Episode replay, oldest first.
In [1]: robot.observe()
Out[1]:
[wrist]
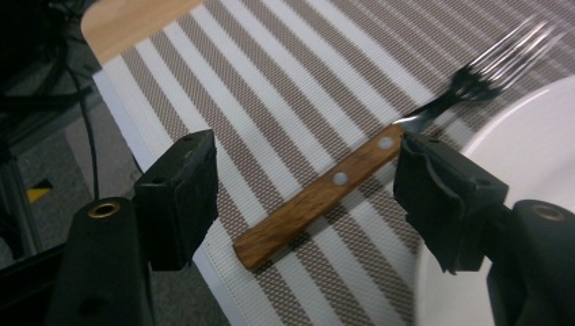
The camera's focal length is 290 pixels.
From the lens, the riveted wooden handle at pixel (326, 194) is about 150 millimeters away.
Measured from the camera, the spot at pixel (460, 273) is 107 millimeters away.
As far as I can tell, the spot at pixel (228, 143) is 172 millimeters from the camera.
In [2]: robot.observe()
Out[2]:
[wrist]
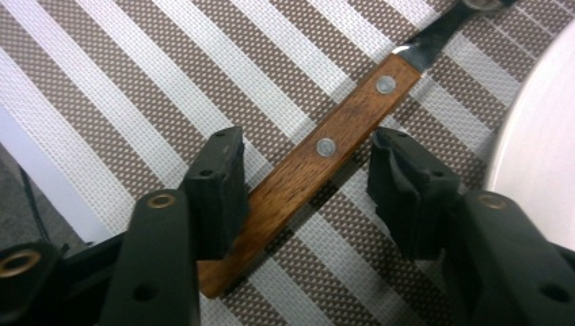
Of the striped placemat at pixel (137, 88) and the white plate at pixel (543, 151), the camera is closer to the white plate.
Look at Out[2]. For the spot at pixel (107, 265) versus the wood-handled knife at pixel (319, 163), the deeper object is the wood-handled knife at pixel (319, 163).
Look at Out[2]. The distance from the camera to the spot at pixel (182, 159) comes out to 108 millimeters.
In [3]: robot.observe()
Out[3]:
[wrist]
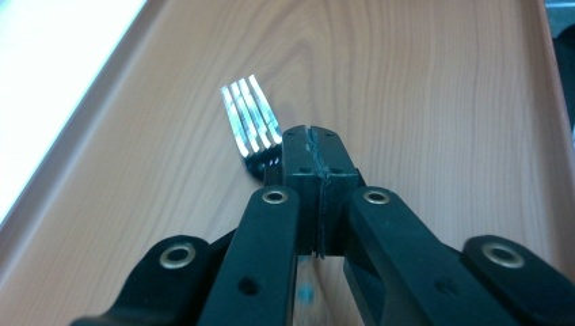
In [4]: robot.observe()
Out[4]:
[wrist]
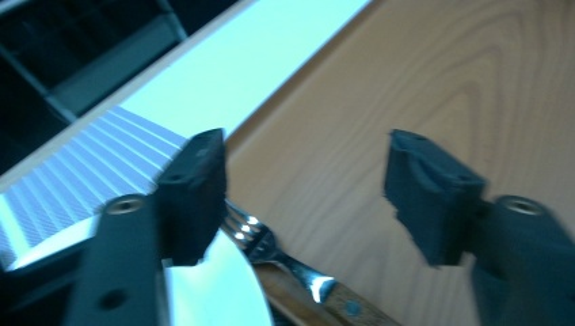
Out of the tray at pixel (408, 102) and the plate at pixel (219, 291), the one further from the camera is the tray.
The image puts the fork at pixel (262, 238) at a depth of 175 millimeters.
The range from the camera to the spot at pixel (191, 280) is 144 millimeters.
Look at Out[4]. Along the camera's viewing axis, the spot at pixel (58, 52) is 1405 millimeters out.
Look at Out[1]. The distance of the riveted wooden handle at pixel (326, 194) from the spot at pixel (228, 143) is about 64 millimeters.
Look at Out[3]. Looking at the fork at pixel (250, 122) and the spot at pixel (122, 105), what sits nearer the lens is the fork at pixel (250, 122).
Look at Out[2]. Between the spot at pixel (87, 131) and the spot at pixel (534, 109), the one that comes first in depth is the spot at pixel (534, 109).
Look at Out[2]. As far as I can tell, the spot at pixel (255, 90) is 113 millimeters from the camera.
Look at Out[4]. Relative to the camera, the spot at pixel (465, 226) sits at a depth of 75 millimeters.
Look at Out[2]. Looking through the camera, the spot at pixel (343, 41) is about 116 millimeters away.
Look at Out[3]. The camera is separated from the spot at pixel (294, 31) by 197 millimeters.
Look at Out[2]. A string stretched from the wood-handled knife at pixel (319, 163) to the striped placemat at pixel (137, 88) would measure 76 millimeters.
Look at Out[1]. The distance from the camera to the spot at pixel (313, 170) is 160 millimeters.
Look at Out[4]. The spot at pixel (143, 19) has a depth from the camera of 1664 millimeters.
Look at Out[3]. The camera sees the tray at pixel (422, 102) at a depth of 150 millimeters.
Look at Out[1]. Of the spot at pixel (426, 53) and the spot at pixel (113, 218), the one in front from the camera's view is the spot at pixel (113, 218).
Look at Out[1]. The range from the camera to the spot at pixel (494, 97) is 162 millimeters.
